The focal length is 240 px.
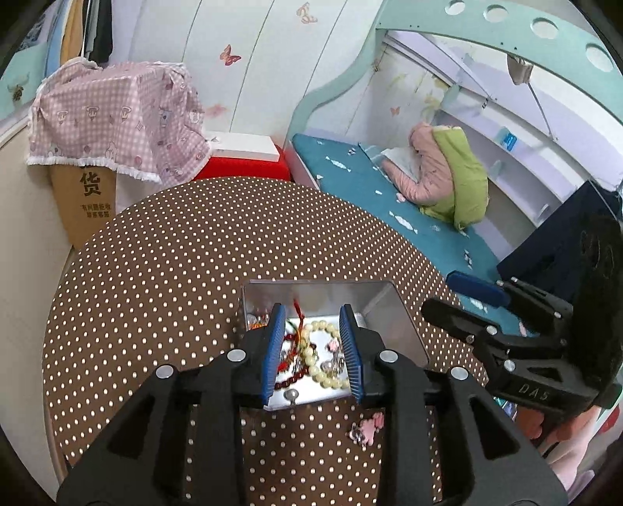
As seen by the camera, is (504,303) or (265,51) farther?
(265,51)

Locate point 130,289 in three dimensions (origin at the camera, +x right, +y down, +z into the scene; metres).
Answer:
(-0.183, 0.039, 0.190)

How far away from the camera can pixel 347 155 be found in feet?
4.781

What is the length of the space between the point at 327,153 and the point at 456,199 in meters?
0.808

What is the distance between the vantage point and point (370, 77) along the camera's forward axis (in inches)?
49.55

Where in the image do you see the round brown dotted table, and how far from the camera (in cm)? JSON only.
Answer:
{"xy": [175, 253], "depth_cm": 24.2}

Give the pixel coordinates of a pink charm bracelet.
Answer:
(366, 426)

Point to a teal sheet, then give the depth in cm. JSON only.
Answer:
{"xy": [409, 210], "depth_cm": 121.4}

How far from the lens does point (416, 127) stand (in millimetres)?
1268

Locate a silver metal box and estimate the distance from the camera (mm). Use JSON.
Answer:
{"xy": [381, 303], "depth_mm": 236}

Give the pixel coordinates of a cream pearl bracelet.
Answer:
(325, 350)

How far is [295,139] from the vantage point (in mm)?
1392

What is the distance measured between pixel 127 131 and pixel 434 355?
2.966ft

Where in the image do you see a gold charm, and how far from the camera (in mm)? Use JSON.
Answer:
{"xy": [298, 313], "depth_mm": 222}

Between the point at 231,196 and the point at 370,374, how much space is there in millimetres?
331

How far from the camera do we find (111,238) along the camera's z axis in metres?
0.218

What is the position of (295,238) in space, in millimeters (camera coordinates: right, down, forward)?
(-21, -17, 327)

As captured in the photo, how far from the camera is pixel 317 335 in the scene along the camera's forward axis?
22.9cm

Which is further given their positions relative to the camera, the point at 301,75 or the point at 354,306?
the point at 301,75

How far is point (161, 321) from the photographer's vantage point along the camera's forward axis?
0.609ft

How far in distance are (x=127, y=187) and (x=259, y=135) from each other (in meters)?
0.955

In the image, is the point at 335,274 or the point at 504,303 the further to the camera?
the point at 335,274

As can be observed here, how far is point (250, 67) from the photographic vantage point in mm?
1037
